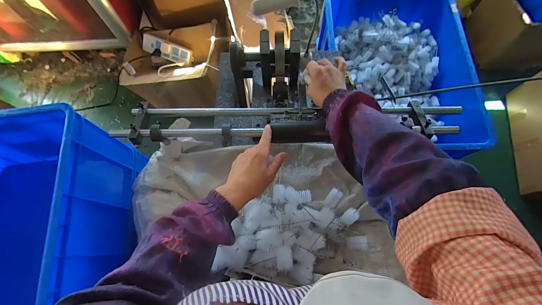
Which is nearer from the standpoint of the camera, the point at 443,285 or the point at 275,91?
the point at 443,285

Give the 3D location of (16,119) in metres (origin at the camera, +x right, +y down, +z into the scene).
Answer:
(-0.544, -0.071, 0.558)

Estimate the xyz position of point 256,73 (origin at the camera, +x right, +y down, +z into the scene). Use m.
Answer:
(-0.037, -0.200, 0.660)

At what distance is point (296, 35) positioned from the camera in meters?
0.531

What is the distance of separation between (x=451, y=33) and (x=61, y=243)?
1112 mm

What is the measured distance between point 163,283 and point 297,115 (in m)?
0.346

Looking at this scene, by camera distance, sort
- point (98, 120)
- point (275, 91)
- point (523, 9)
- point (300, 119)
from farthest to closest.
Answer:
point (98, 120) > point (523, 9) > point (275, 91) > point (300, 119)

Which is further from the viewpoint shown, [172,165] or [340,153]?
[172,165]

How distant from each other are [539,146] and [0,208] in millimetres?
1785

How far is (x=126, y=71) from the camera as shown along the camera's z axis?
1.194m

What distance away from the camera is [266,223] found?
0.480 meters

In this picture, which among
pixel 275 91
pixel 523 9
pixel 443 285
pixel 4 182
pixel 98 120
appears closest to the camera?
pixel 443 285

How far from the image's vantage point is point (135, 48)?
1229 mm

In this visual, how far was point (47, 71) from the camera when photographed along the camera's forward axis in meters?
1.514

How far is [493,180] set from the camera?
3.933 feet

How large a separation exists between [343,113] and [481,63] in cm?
129.0

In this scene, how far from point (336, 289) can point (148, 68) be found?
132.2 cm

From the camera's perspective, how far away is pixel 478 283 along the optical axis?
0.199m

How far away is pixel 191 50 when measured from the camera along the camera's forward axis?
1227 millimetres

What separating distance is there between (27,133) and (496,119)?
69.00 inches

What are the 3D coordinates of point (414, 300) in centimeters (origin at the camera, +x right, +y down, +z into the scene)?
(10.3, 10.6, 18.8)

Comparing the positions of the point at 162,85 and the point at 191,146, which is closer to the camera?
the point at 191,146

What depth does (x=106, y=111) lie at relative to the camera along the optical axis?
138.3cm
